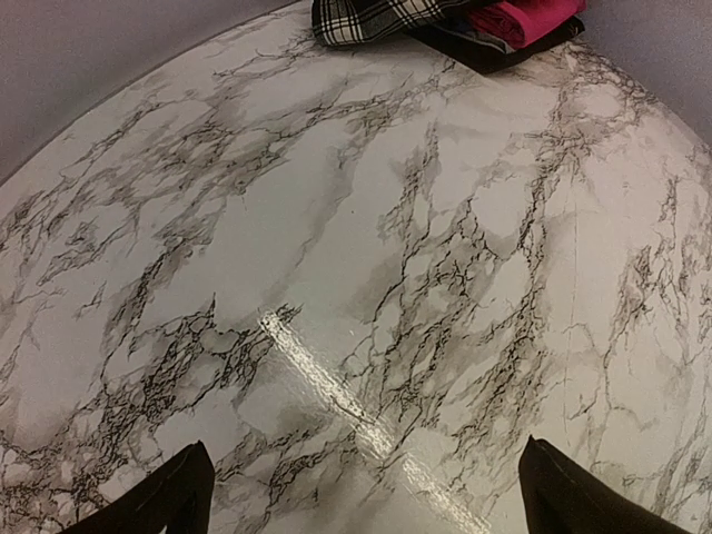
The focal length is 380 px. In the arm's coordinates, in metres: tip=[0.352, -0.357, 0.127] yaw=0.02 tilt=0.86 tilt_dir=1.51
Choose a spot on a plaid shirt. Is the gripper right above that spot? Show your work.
Plaid shirt: at (339, 21)
Going straight down, the gripper lands at: (349, 451)
Gap right in the image ≈ -0.015 m
Gap up in the image ≈ 0.360 m
Image right, in the arm's axes = (cos(yaw), sin(yaw)) = (cos(0.02), sin(0.02)) = (1.000, 0.020)
Image up, in the arm's axes = (-sin(yaw), cos(yaw)) = (-0.020, 1.000)
Move = gap right * image right + gap up * image up = -0.015 * (1.000, 0.020) + 0.360 * (-0.020, 1.000) = (-0.022, 0.360) m
Target = tip + move = (0.352, -0.357) + (-0.022, 0.360) = (0.330, 0.003) m
Distance to move = sqrt((-0.022)^2 + 0.360^2) = 0.361 m
Lined up (within 0.02 m)? 0.361 >= 0.02, so no
